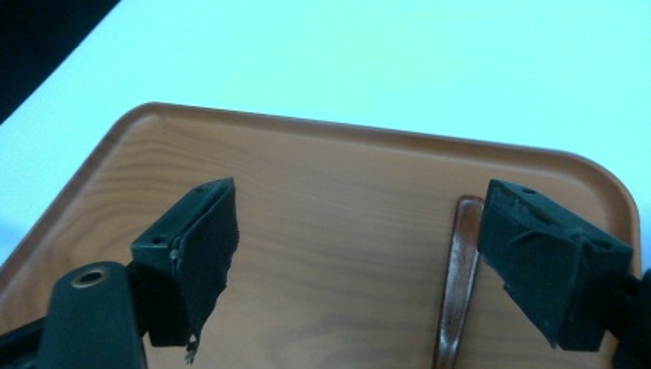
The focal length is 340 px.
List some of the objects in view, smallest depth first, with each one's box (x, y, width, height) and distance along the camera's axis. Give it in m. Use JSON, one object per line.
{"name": "dark brown wooden stick", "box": [433, 197, 51, 172], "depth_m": 0.175}
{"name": "brown wooden tray", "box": [0, 105, 639, 262], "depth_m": 0.192}

